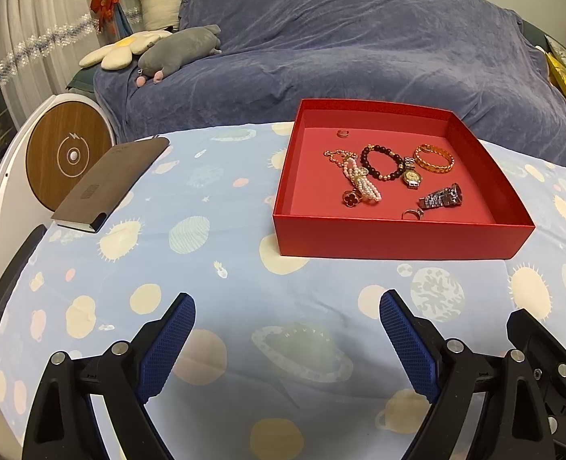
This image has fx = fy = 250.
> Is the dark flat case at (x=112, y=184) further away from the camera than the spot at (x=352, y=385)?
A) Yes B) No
A) Yes
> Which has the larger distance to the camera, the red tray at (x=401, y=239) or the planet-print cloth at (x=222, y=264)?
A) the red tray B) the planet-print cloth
B) the planet-print cloth
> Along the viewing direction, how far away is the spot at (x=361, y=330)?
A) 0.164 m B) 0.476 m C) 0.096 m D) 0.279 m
A) 0.164 m
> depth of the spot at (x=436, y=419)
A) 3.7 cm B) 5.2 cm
A) 3.7 cm
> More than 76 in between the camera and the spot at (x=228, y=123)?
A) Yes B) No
B) No
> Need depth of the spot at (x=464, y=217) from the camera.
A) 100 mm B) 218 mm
B) 218 mm
